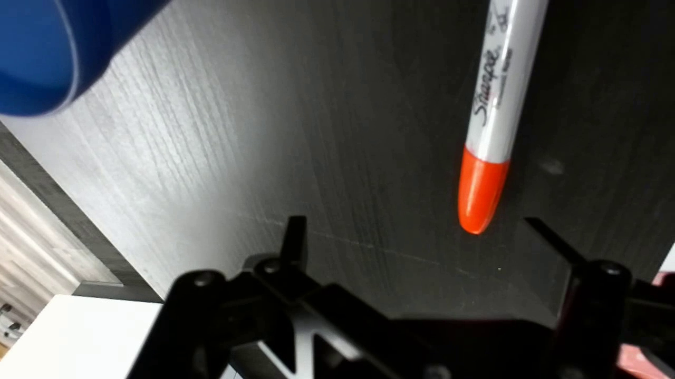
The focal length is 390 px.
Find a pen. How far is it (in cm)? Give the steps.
Pixel: (497, 107)
Opposite edges: (471, 108), (520, 119)
Apparent size = sqrt((520 - 471)**2 + (119 - 108)**2) = 50 px
Actual size ~ 2.0 cm
Distance = focal length * actual size / apparent size = 390 * 2.0 / 50 = 15.6 cm
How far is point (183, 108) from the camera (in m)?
0.212
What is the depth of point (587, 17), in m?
0.141
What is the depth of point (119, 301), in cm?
243.9
